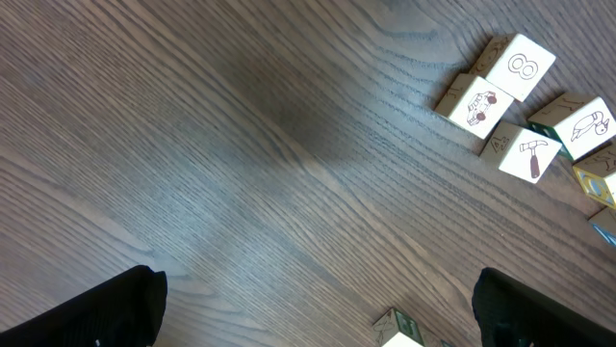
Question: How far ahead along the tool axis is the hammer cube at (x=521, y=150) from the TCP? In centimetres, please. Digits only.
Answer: 12.2

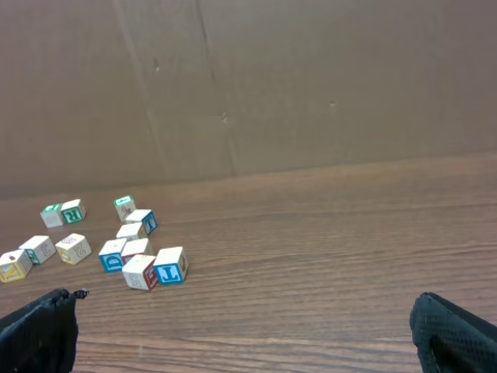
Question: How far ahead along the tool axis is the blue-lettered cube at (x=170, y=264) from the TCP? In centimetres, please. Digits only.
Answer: 24.0

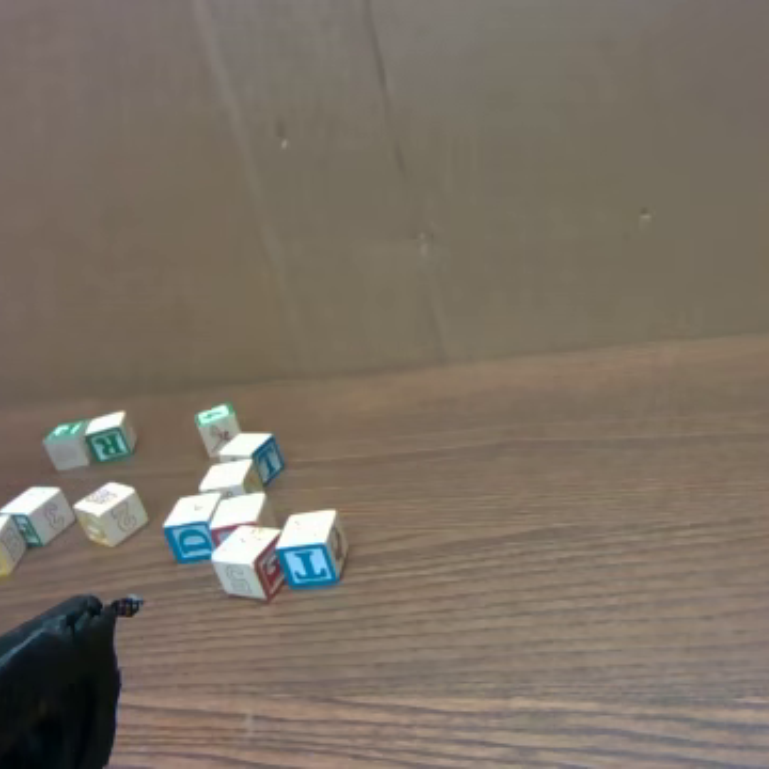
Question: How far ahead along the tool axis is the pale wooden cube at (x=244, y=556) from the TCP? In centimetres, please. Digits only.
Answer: 23.8

